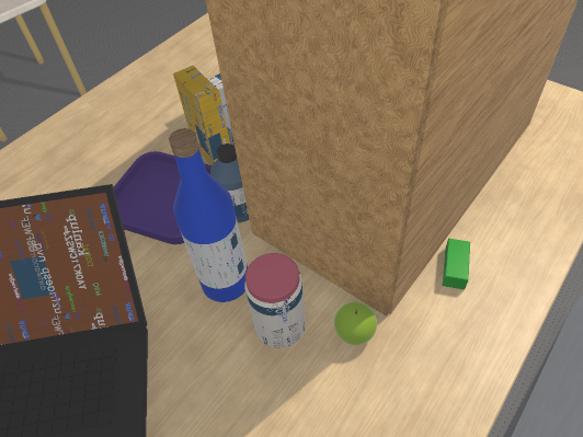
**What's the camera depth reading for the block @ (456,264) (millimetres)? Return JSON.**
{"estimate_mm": 775}

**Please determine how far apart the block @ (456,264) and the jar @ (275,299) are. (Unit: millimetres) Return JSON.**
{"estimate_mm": 304}

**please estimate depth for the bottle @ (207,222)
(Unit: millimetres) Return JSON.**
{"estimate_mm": 648}

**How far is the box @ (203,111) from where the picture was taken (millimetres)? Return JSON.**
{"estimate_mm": 859}

